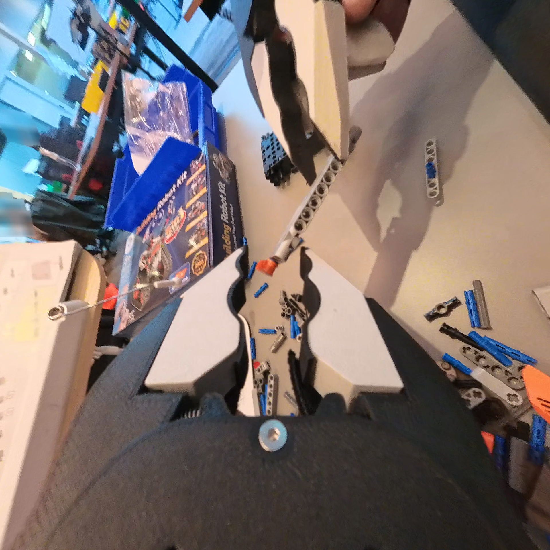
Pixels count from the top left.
Guess how far the point at 531,236 is from the lens.
A) 14cm B) 61cm C) 30cm
Answer: A) 14cm
Guess how far the point at 537,221 is from the lens.
A) 4cm B) 8cm C) 14cm D) 2cm
Answer: C) 14cm
Guess how far the point at 179,294 is from the lens.
A) 269cm B) 64cm C) 31cm D) 132cm
Answer: C) 31cm
Guess how far the point at 516,227 is from the lens.
A) 9cm B) 15cm
Answer: B) 15cm
